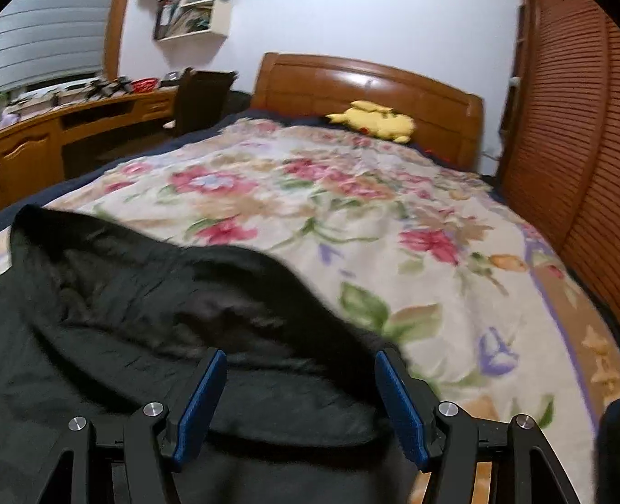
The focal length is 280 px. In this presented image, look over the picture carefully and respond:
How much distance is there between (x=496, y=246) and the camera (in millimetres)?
573

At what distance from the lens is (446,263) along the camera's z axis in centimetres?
50.2

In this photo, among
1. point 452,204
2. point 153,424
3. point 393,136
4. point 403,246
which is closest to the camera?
point 153,424

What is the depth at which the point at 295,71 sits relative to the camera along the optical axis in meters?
1.559

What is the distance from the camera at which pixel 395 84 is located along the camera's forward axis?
4.785 feet

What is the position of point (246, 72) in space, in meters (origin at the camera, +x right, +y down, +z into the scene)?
(-0.430, -1.263, 1.690)

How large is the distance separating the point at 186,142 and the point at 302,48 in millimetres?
1091

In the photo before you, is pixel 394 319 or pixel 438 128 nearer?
pixel 394 319

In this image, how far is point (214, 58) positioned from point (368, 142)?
4.441ft

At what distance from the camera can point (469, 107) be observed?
140.5 centimetres

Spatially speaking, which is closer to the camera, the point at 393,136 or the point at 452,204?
the point at 452,204

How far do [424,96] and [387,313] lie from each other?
159.1 centimetres

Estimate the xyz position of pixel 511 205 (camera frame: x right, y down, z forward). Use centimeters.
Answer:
(95.3, -24.4, 110.5)

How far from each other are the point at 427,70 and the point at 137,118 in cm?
172.3

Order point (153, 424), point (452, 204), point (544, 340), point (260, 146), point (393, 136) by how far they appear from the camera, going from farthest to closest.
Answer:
point (393, 136), point (260, 146), point (452, 204), point (544, 340), point (153, 424)

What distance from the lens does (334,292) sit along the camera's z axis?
39.4cm

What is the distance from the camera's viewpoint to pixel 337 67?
150.6cm

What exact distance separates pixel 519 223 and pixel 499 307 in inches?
17.10

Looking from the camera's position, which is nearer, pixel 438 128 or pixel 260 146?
pixel 260 146

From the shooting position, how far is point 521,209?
1.007 metres

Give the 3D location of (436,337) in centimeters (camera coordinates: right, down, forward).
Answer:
(16.5, 10.8, 33.8)

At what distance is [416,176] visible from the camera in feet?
3.494

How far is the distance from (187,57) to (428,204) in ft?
6.836
